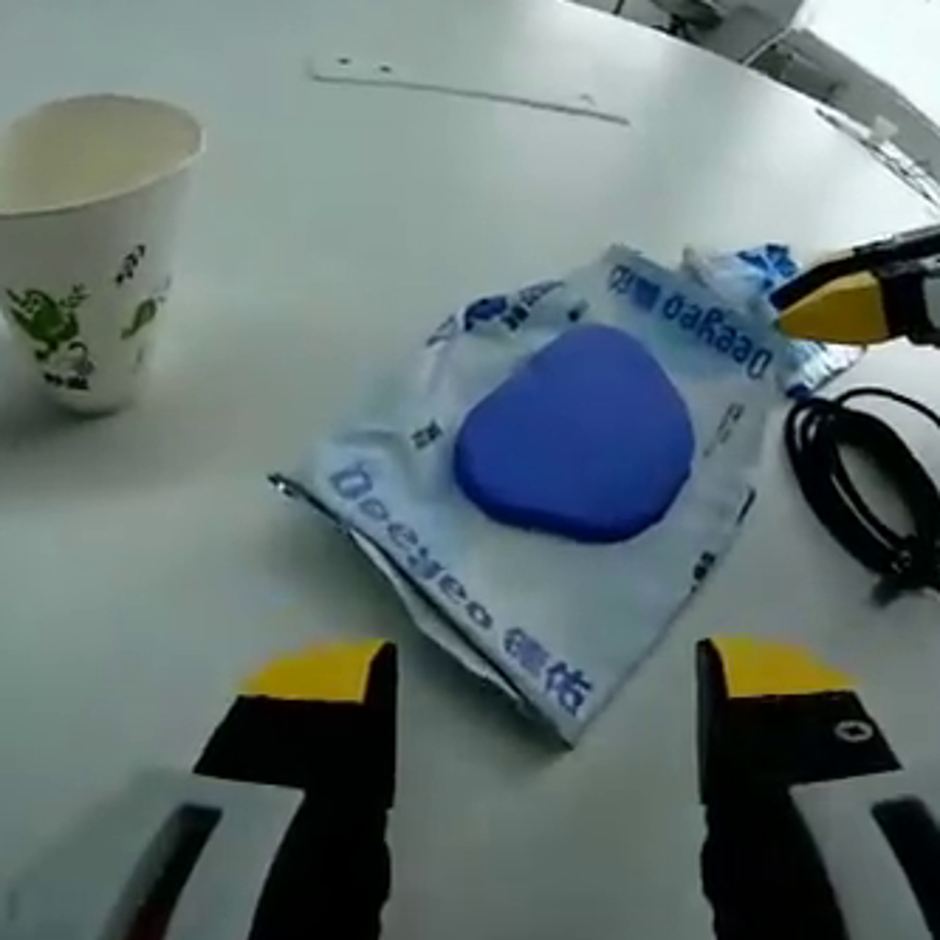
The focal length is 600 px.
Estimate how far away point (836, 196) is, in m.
0.656
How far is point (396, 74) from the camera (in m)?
0.391
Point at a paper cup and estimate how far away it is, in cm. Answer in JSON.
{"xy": [80, 244], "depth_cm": 10.3}
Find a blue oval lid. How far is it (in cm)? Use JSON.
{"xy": [574, 441], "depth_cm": 19.9}
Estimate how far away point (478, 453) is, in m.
0.182
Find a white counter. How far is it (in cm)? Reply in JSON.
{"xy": [52, 588], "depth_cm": 10.8}
